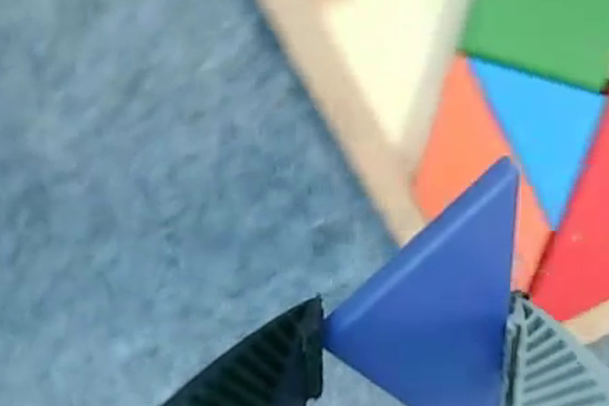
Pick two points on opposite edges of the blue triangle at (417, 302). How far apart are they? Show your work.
Physical span ≈ 3.2 cm
Opposite edges: (349, 297), (508, 310)
Span in the image = √((508 - 349)² + (310 - 297)²) = 160 px
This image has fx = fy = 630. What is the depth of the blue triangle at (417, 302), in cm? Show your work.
Distance from the camera = focal length · physical span / span in the image = 630 · 3.2 / 160 = 12.6 cm
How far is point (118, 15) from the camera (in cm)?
15.7
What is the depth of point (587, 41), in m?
0.139
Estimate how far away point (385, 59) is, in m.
0.152
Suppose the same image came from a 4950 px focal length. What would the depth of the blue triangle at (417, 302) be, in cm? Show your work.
Distance from the camera = focal length · physical span / span in the image = 4950 · 3.2 / 160 = 99.0 cm
